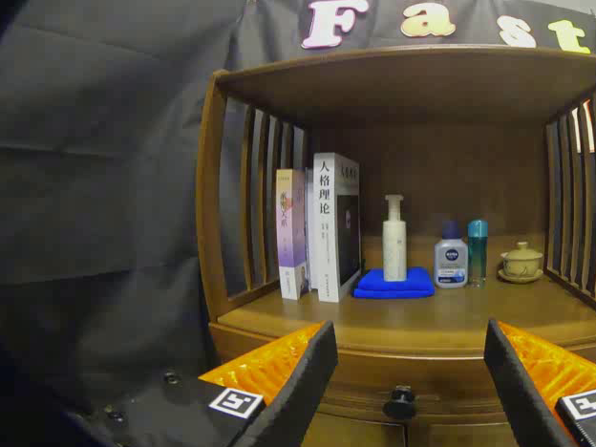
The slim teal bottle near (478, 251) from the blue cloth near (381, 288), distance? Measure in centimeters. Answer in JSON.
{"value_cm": 19.0}

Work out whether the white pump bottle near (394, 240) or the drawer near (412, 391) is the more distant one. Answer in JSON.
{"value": "white pump bottle"}

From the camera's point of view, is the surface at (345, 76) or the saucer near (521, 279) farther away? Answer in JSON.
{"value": "saucer near (521, 279)"}

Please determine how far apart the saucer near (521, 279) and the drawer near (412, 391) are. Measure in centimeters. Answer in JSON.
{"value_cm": 33.1}

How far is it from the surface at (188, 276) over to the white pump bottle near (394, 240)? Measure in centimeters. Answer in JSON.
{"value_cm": 66.0}

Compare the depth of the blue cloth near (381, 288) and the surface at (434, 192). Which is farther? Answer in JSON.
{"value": "surface at (434, 192)"}

